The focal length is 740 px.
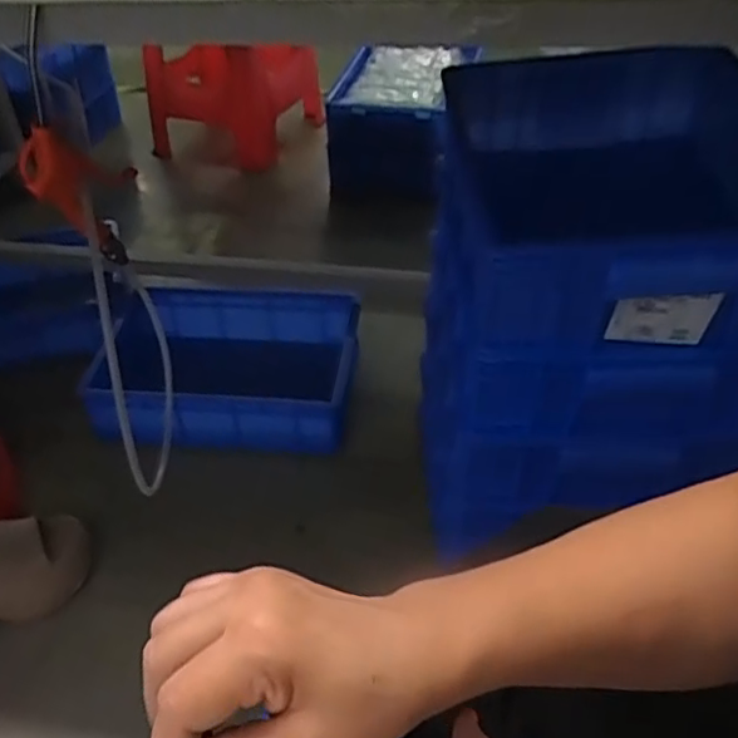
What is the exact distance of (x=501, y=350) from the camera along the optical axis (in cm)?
63.8

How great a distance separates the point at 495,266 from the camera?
59.1 cm

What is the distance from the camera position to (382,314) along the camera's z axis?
1.412 m

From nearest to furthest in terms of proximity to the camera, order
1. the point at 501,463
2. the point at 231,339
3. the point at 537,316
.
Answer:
the point at 537,316 → the point at 501,463 → the point at 231,339

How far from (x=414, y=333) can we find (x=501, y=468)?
0.700 m

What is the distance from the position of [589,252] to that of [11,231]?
1199 mm

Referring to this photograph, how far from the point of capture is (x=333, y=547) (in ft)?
3.277

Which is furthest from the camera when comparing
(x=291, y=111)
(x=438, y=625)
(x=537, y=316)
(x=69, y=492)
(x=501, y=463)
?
(x=291, y=111)

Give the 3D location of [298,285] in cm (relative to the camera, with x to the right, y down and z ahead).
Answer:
(-12.5, -14.2, 129.4)

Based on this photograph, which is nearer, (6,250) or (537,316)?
(537,316)

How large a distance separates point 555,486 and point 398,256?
808 millimetres

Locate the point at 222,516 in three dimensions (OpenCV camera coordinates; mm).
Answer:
(-207, 209, 1018)

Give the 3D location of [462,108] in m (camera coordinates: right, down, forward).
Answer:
(0.105, -0.299, 0.912)

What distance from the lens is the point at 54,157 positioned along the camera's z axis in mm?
641

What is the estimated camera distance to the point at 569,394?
26.10 inches

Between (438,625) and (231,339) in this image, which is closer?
(438,625)

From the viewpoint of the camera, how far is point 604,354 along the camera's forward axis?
64.2cm

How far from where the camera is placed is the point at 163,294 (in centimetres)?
131.0

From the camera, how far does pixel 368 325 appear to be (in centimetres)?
141.4

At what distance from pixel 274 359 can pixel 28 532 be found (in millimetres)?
629

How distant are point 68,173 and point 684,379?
1.872ft

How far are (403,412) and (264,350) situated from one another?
0.357 meters

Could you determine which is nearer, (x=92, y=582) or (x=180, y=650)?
(x=180, y=650)
